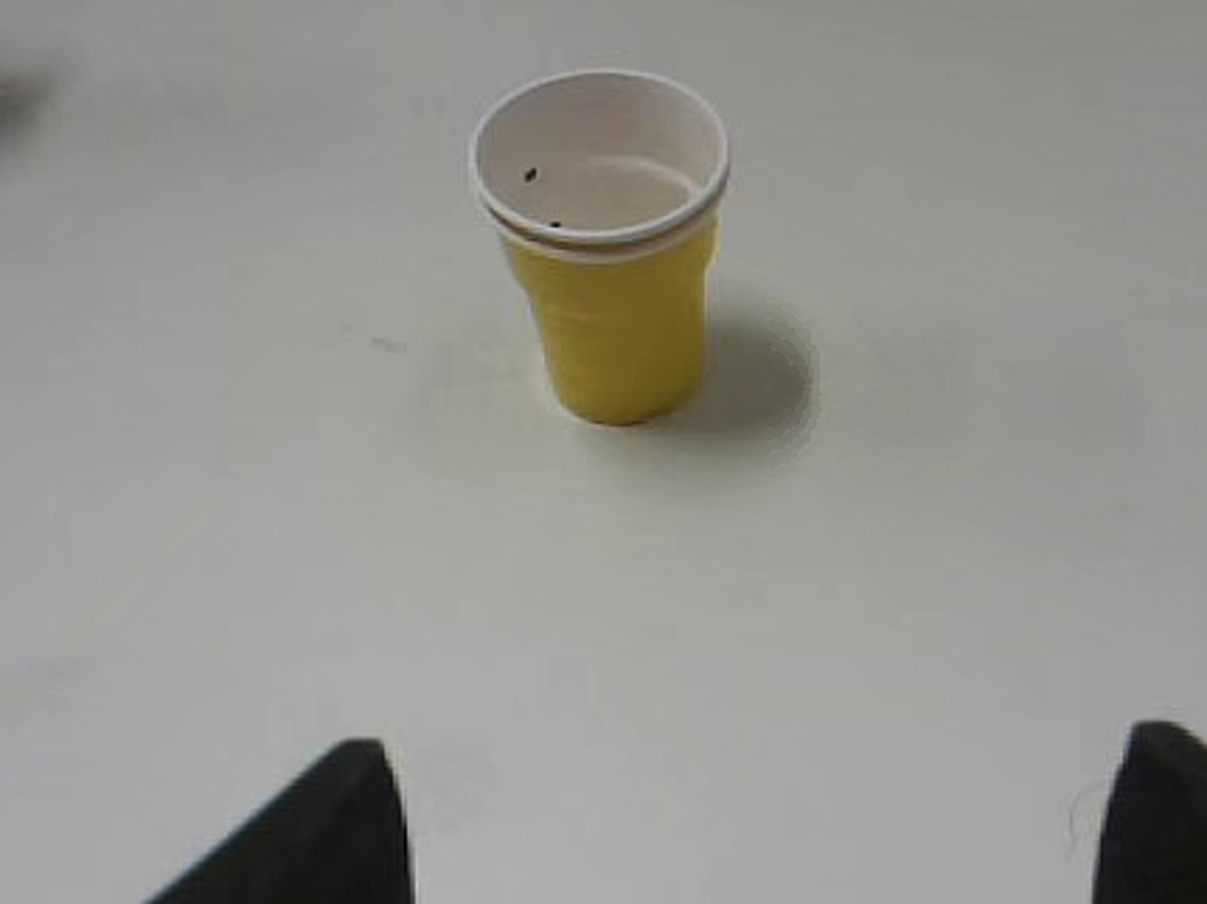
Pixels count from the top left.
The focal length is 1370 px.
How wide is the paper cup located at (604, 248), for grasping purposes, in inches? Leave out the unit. 2.3
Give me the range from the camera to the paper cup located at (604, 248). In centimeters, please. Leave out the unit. 35.4
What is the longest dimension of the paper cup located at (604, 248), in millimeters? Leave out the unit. 97
